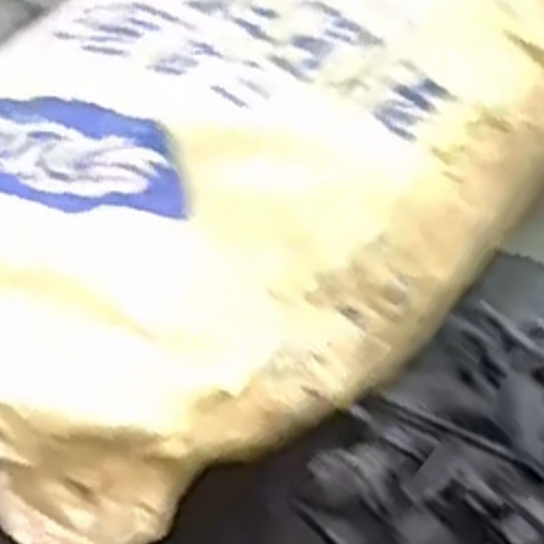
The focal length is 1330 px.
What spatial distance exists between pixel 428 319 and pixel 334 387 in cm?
18.2

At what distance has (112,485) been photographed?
2.480 feet

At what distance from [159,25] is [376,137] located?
0.186 meters

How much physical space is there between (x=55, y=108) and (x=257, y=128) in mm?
146

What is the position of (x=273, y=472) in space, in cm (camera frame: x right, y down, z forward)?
(0.1, 13.2, 86.7)

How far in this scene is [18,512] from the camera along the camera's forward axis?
3.005 ft

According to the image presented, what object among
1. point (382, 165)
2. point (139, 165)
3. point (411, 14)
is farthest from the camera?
point (411, 14)

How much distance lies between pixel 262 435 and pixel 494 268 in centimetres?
41.8

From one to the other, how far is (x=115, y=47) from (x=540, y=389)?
16.86 inches

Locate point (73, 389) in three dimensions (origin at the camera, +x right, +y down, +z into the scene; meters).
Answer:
(-0.137, 0.081, 0.910)

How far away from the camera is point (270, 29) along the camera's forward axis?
105.9 centimetres

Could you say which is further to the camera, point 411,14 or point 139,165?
point 411,14

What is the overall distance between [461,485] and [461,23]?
64.6cm

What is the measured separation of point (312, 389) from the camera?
844 millimetres

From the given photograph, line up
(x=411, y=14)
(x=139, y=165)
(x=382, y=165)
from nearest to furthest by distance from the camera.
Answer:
1. (x=139, y=165)
2. (x=382, y=165)
3. (x=411, y=14)

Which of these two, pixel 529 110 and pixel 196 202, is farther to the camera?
pixel 529 110

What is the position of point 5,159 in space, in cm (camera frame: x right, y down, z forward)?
(-18.4, -7.8, 91.9)

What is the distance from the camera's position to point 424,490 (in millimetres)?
715

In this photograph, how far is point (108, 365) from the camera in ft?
2.932

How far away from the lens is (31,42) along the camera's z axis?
108.6 centimetres

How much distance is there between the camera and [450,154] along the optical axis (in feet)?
3.376

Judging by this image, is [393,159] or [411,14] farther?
[411,14]

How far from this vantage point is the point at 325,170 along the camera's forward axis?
969mm
